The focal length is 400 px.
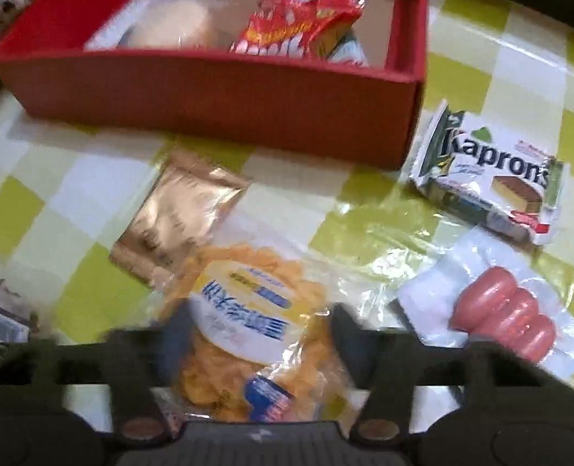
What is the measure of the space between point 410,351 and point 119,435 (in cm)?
6.3

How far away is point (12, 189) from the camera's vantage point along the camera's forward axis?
9.62 inches

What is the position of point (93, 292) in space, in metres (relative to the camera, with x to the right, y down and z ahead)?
(-0.110, 0.035, 0.209)

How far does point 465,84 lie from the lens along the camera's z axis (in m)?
0.235

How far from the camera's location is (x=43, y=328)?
203mm

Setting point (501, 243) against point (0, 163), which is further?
point (0, 163)

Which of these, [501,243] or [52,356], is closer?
[52,356]

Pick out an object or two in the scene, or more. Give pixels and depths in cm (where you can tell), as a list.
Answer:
- red box [213,101]: 20.2 cm
- green-checked tablecloth [526,85]: 23.0 cm
- gold sachet [181,214]

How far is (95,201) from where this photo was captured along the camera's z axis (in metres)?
0.231

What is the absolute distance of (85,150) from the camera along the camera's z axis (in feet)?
0.814

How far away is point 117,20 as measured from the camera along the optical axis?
0.291 m

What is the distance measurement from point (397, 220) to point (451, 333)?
0.065 m

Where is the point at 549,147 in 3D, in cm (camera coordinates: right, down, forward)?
(16.6, -5.1, 20.8)

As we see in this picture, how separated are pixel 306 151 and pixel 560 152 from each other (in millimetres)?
162

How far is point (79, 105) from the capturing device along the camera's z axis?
23.7 cm

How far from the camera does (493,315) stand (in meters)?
0.166

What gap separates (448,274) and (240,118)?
13.5 centimetres

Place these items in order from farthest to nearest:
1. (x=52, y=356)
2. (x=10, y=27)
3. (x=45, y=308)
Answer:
(x=10, y=27), (x=45, y=308), (x=52, y=356)
